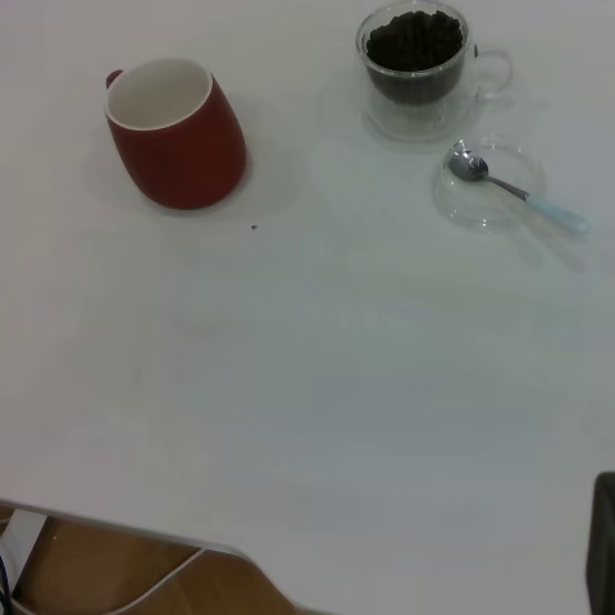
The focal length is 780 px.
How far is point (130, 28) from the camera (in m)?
0.730
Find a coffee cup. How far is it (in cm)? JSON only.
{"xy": [420, 82], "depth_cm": 57.3}
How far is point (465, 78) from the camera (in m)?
0.654
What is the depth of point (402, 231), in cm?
57.8
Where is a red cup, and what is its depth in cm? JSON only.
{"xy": [178, 142], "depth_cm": 55.7}
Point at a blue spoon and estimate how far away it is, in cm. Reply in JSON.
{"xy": [556, 215], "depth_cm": 57.1}
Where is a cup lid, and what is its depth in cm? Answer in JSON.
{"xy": [477, 208], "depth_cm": 58.4}
